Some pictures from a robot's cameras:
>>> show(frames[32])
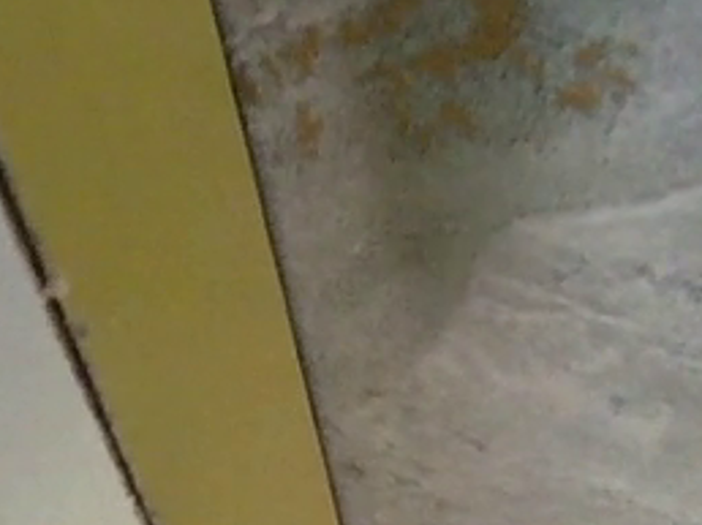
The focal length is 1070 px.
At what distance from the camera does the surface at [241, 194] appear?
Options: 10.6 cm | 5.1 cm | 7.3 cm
7.3 cm

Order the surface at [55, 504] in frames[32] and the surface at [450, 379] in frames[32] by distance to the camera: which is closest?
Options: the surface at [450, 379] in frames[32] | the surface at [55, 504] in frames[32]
the surface at [450, 379] in frames[32]

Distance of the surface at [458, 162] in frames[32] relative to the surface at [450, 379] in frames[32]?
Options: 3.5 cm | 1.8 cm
1.8 cm

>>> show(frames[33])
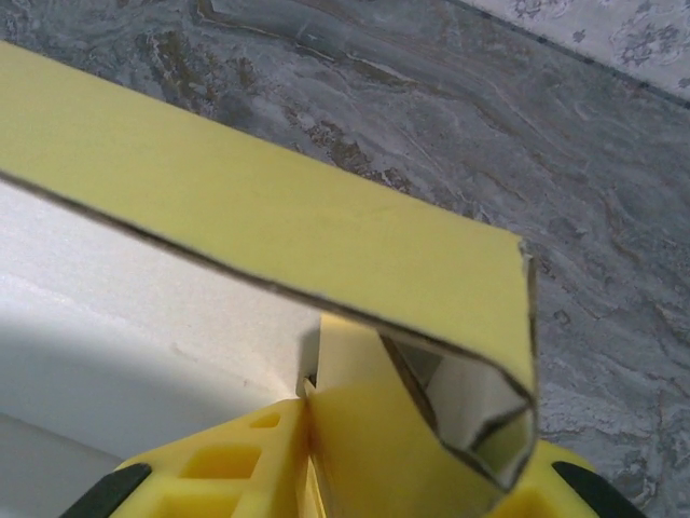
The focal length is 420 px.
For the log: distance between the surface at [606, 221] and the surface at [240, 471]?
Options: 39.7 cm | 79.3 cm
39.7 cm

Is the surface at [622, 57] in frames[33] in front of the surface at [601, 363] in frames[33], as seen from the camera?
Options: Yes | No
No

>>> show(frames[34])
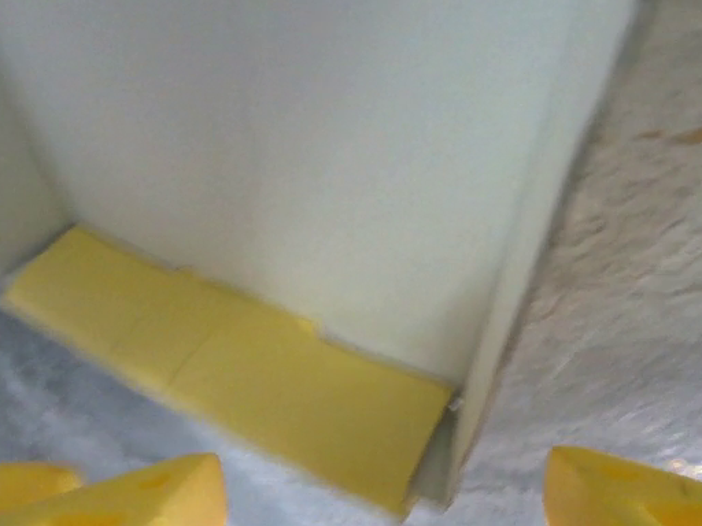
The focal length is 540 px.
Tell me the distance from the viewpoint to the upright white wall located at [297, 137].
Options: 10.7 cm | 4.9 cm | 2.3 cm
10.7 cm

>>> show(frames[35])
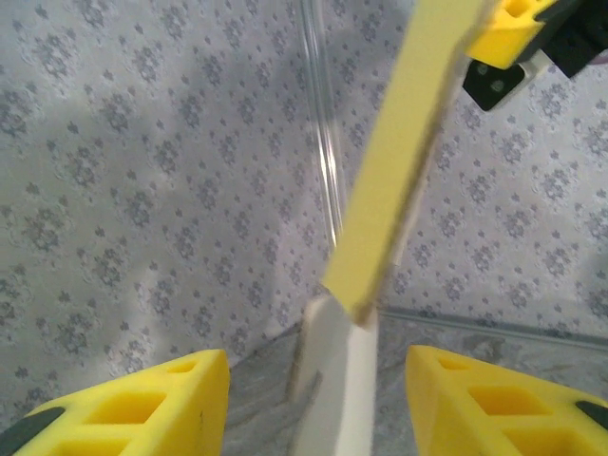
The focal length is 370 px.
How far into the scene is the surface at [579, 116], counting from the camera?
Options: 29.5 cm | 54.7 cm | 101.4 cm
54.7 cm

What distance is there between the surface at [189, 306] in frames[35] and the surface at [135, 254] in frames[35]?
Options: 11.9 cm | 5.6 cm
11.9 cm

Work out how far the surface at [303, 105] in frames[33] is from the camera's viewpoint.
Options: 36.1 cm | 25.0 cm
36.1 cm

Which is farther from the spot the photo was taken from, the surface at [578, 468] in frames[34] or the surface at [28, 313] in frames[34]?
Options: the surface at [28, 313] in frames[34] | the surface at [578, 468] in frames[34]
the surface at [28, 313] in frames[34]

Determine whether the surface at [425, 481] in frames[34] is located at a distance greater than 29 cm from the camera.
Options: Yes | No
No

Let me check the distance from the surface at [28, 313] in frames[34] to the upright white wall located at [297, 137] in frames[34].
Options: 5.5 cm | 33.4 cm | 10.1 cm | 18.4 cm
10.1 cm

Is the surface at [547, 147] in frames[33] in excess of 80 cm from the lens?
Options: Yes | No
No

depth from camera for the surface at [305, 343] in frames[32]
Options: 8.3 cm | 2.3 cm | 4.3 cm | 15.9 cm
8.3 cm

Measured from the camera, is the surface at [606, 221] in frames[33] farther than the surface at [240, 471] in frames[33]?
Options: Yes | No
Yes

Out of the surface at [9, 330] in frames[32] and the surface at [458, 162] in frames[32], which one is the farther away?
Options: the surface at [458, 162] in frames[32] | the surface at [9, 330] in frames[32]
the surface at [9, 330] in frames[32]

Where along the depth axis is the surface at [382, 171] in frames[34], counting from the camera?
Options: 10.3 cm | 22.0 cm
10.3 cm

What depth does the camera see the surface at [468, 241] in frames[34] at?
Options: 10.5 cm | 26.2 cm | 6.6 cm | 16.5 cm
10.5 cm

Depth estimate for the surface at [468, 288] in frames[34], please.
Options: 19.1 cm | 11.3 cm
11.3 cm

